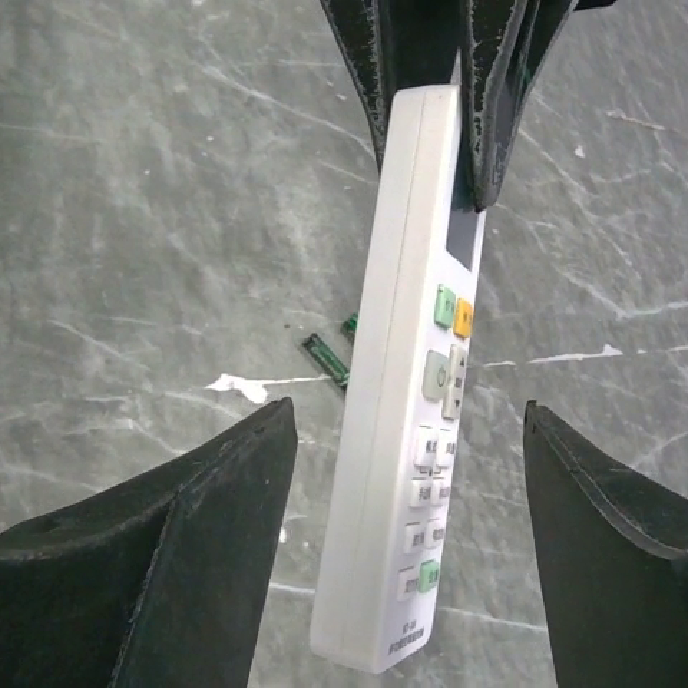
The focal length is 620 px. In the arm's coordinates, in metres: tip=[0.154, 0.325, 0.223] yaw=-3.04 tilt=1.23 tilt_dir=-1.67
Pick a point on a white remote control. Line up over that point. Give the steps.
White remote control: at (413, 387)
Going straight down, the gripper lands at: (405, 419)
Offset right in the image ~ 0.001 m
Offset up in the image ~ 0.007 m
Image right, in the arm's axes = (cos(yaw), sin(yaw)) = (cos(-3.04), sin(-3.04)) = (-0.995, -0.101)
Image up, in the arm's axes = (-sin(yaw), cos(yaw)) = (0.101, -0.995)
Move = offset right * image right + offset up * image up = 0.001 * (-0.995, -0.101) + 0.007 * (0.101, -0.995) = (0.000, -0.007) m
Target = tip + move = (0.154, 0.325) + (0.000, -0.007) = (0.154, 0.318) m
Distance to move = sqrt(0.000**2 + (-0.007)**2) = 0.007 m
Lined up before the move (within 0.02 m)? 0.007 < 0.02, so yes
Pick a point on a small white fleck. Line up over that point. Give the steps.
Small white fleck: at (242, 384)
Going straight down, the gripper lands at: (405, 419)
Offset right in the image ~ 0.007 m (measured parallel to the ground, though from here the point appears left of the landing spot)
Offset up in the image ~ 0.054 m
Image right, in the arm's axes = (cos(yaw), sin(yaw)) = (cos(-3.04), sin(-3.04)) = (-0.995, -0.101)
Image up, in the arm's axes = (-sin(yaw), cos(yaw)) = (0.101, -0.995)
Move = offset right * image right + offset up * image up = 0.007 * (-0.995, -0.101) + 0.054 * (0.101, -0.995) = (-0.002, -0.054) m
Target = tip + move = (0.154, 0.325) + (-0.002, -0.054) = (0.152, 0.271) m
Distance to move = sqrt((-0.002)**2 + (-0.054)**2) = 0.054 m
Lined up before the move (within 0.02 m)? 0.054 >= 0.02, so no
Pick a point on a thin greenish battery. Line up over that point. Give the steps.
Thin greenish battery: at (327, 359)
Going straight down, the gripper lands at: (405, 419)
Offset right in the image ~ 0.055 m (measured parallel to the ground, though from here the point appears left of the landing spot)
Offset up in the image ~ 0.074 m
Image right, in the arm's axes = (cos(yaw), sin(yaw)) = (cos(-3.04), sin(-3.04)) = (-0.995, -0.101)
Image up, in the arm's axes = (-sin(yaw), cos(yaw)) = (0.101, -0.995)
Move = offset right * image right + offset up * image up = 0.055 * (-0.995, -0.101) + 0.074 * (0.101, -0.995) = (-0.047, -0.079) m
Target = tip + move = (0.154, 0.325) + (-0.047, -0.079) = (0.107, 0.246) m
Distance to move = sqrt((-0.047)**2 + (-0.079)**2) = 0.092 m
Lined up before the move (within 0.02 m)? 0.092 >= 0.02, so no
